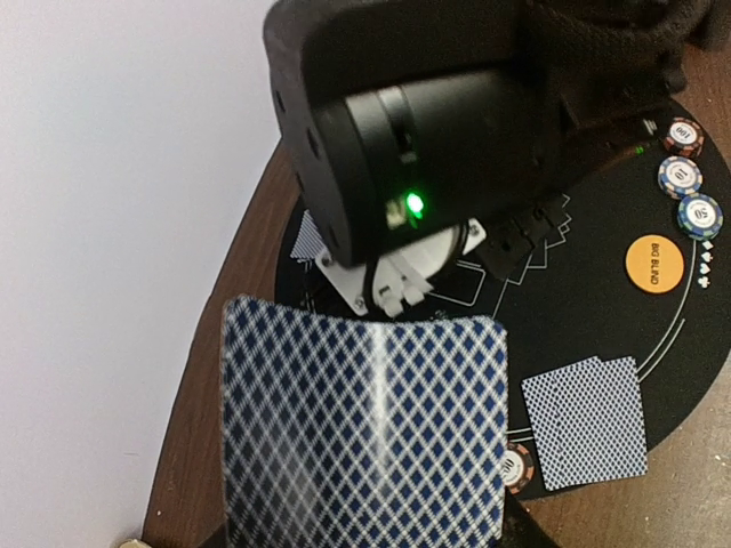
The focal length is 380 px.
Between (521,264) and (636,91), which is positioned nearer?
(636,91)

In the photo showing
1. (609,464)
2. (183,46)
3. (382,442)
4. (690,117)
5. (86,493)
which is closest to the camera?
(382,442)

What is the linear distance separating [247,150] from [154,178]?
15.3 centimetres

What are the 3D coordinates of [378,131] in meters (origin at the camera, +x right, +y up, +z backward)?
(0.001, 0.029, -0.069)

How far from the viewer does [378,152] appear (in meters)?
0.070

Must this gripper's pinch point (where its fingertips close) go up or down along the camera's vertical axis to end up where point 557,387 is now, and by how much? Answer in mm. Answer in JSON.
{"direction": "down", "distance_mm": 21}

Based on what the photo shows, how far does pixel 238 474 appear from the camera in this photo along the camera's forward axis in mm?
56

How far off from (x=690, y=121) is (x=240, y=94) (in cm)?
57.0

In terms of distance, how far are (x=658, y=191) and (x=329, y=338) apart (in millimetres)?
327

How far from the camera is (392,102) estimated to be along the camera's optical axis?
2.68 inches

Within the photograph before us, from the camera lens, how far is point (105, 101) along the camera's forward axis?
1.141 ft

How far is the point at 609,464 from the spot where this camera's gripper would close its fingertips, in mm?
212

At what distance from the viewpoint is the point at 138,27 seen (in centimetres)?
35.5

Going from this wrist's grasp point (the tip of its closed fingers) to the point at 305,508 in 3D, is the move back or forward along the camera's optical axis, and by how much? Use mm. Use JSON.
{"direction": "back", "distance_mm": 35}

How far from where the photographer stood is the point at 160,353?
450mm

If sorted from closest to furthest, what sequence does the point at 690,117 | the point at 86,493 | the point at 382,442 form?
the point at 382,442
the point at 690,117
the point at 86,493

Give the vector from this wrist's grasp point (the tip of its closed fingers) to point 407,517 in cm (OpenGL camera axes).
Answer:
(0.4, 1.1, 3.3)

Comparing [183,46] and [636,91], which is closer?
[636,91]

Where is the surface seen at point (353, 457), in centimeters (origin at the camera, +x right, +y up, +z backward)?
(-0.4, -3.0, -6.2)

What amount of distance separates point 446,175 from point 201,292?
48.8 centimetres

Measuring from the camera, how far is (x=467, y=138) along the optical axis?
75 millimetres

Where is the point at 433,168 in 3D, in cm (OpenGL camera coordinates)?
(1.2, 2.4, -7.6)

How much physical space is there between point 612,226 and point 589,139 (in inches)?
8.80

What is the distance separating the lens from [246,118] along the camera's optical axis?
51.9cm

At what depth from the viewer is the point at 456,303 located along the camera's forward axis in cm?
31.9

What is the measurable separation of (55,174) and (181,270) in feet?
0.687

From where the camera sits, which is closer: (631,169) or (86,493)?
(631,169)
